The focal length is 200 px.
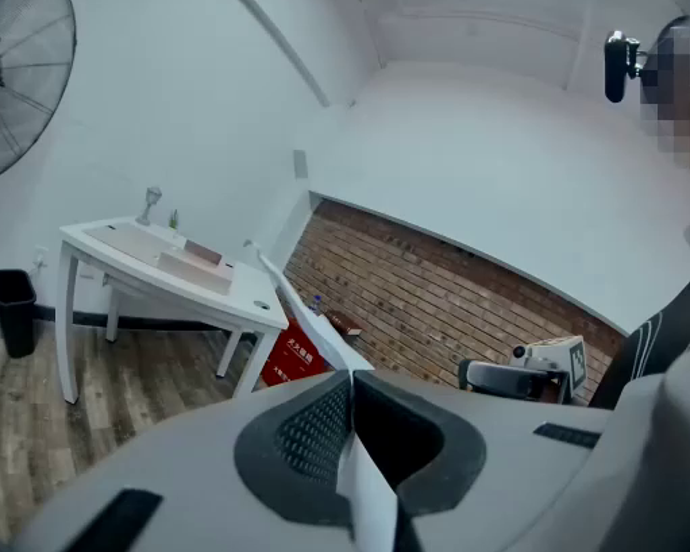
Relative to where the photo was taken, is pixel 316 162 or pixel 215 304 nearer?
pixel 215 304

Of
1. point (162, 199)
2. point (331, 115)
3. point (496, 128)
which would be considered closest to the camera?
point (162, 199)

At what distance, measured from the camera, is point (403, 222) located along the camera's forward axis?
116.4 centimetres

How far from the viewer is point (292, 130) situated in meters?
1.26

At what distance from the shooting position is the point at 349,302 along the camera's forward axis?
1335 mm

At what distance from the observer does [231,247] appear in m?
1.33

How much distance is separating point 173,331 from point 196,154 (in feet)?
3.89

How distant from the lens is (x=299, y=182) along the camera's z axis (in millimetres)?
1473

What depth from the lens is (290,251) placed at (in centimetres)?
162.4

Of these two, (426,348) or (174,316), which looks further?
(174,316)

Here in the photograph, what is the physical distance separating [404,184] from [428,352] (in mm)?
1016

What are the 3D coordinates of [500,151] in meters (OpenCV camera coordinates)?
(0.928, -0.744, 0.926)

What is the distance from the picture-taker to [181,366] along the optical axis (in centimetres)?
99.2

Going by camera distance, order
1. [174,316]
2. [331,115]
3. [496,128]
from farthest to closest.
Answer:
[331,115], [174,316], [496,128]

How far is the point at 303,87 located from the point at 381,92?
0.68 metres

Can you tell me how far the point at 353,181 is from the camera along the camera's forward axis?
1.32 metres

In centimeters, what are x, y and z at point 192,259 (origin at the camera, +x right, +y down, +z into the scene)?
(-59.7, -6.2, 69.0)

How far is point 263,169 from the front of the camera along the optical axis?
1.25 metres

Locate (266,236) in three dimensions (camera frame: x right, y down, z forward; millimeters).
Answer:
(-602, -301, 1496)

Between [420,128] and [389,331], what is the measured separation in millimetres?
1367

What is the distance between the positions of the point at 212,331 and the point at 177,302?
1184mm

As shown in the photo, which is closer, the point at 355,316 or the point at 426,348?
the point at 426,348

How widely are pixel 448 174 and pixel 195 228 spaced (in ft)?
5.14
